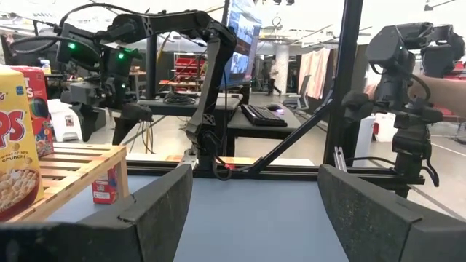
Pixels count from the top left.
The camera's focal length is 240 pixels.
Prompt: For the next grasp on the yellow cereal box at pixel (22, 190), shift left or shift right?
Response: left

Prompt: In the wrist image, what vertical offset does the yellow cereal box have from the end effector's pointing axis?
Response: 0.063 m down

Prompt: how far in front of the tool tip is the yellow cereal box, along the approach
Response: approximately 0.081 m

